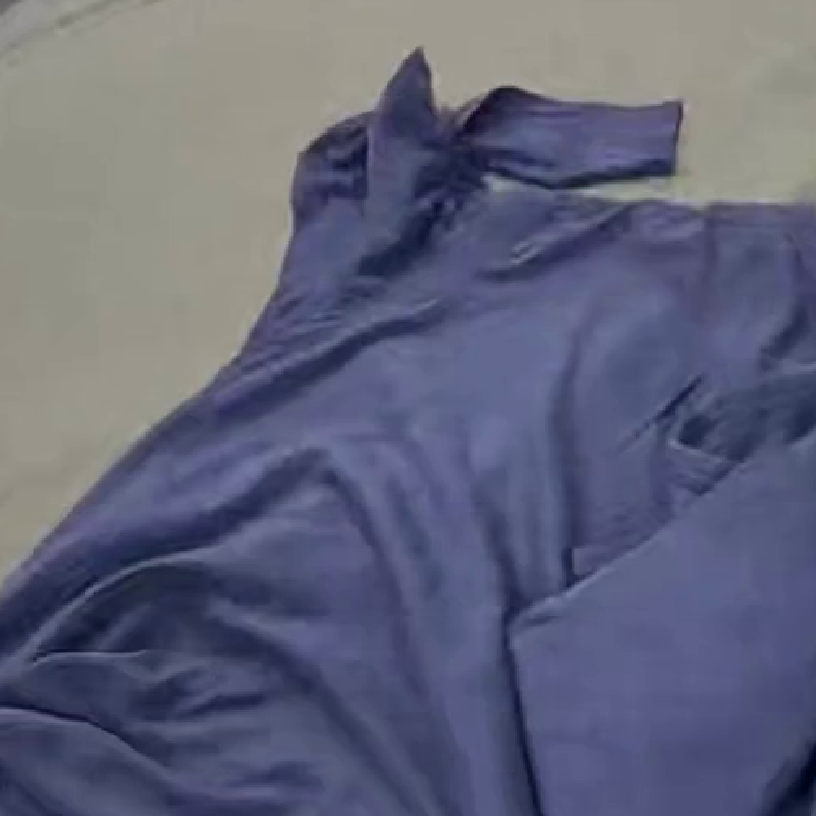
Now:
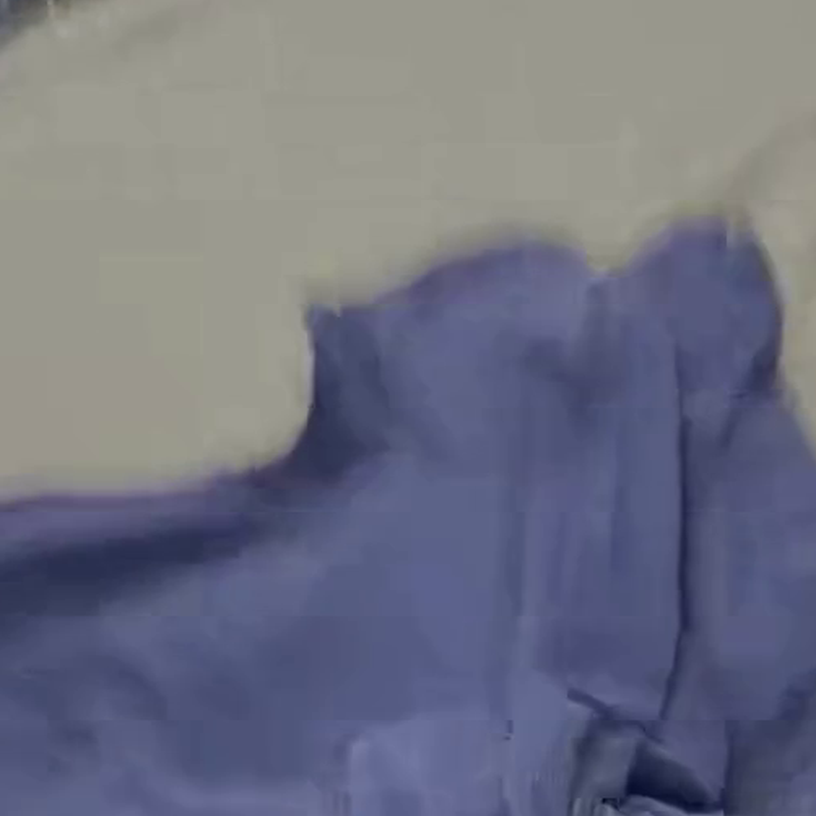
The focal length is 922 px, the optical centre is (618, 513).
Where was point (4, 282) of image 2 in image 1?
[82, 201]
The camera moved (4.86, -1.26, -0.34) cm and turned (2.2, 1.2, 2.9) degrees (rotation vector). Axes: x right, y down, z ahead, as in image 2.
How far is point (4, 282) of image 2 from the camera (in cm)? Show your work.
Match in image 1: (82, 201)
Lens distortion: too large to triangulate
Depth by eye ~ 61.9 cm
